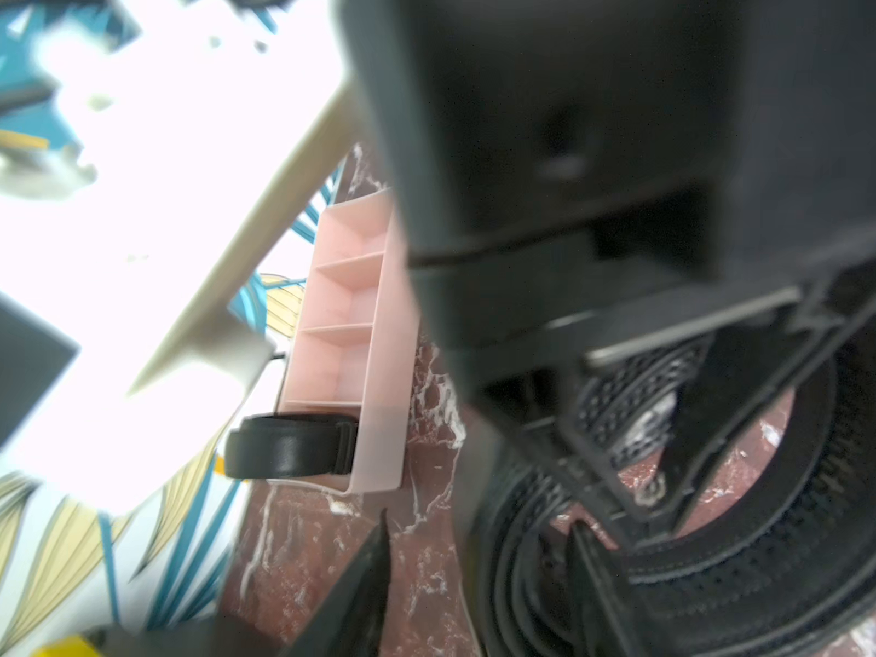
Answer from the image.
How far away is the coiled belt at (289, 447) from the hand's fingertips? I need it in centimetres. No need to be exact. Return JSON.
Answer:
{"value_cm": 25}
